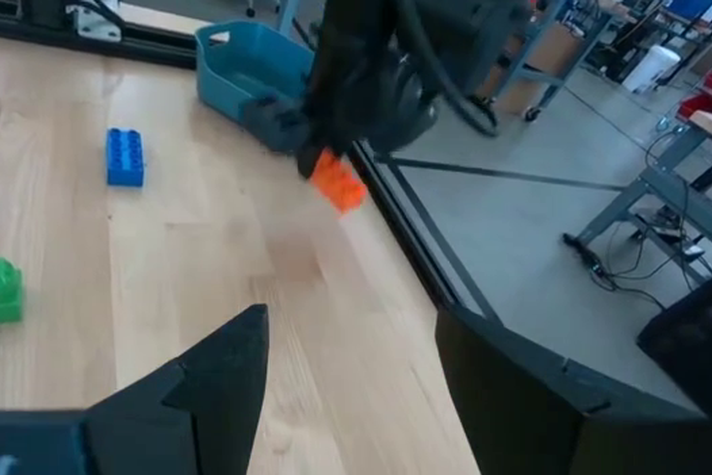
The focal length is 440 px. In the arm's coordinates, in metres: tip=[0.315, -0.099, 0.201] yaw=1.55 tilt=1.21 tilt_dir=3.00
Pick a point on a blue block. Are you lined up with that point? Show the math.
Blue block: at (123, 148)
Spot straight below the gripper: below the image
Error right in the image ≈ -0.141 m
Error up in the image ≈ 0.302 m
Image right, in the arm's axes = (cos(yaw), sin(yaw)) = (cos(1.55), sin(1.55)) = (0.021, 1.000)
Image up, in the arm's axes = (-sin(yaw), cos(yaw)) = (-1.000, 0.021)
Move = error right · image right + error up · image up = -0.141 · (0.021, 1.000) + 0.302 · (-1.000, 0.021) = (-0.305, -0.135) m
Goal = tip + move = (0.315, -0.099) + (-0.305, -0.135) = (0.010, -0.234) m
Distance to move = √((-0.305)² + (-0.135)²) = 0.334 m
Lined up (within 0.02 m)? 0.334 ≥ 0.02, so no
